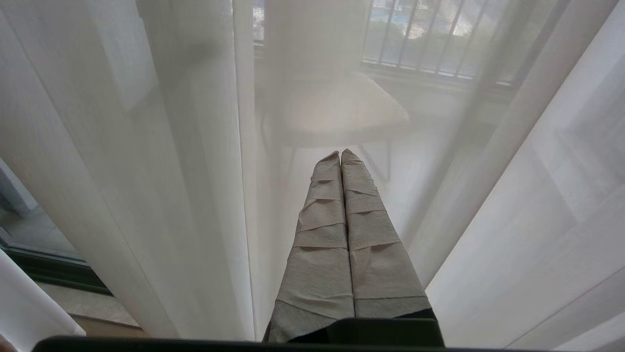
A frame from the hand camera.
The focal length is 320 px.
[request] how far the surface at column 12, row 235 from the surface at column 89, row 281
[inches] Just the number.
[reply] 15.0
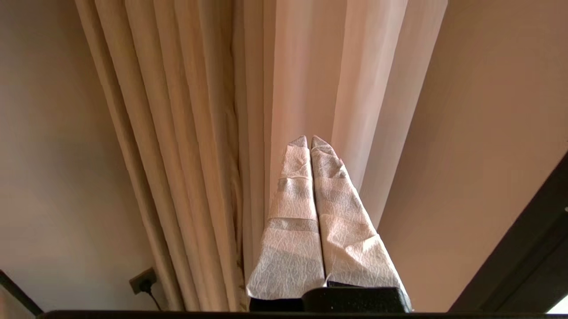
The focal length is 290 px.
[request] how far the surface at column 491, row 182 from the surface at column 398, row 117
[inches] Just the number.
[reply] 5.4
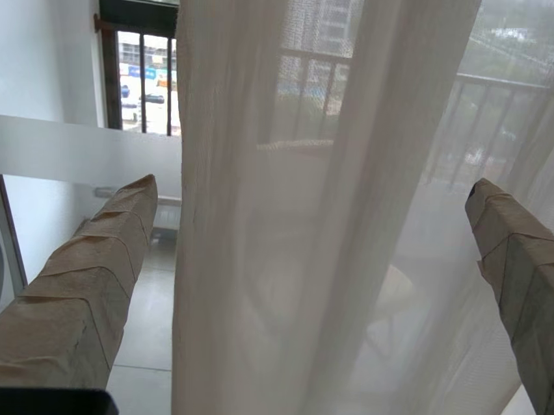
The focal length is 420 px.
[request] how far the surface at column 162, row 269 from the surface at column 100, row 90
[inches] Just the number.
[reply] 34.0
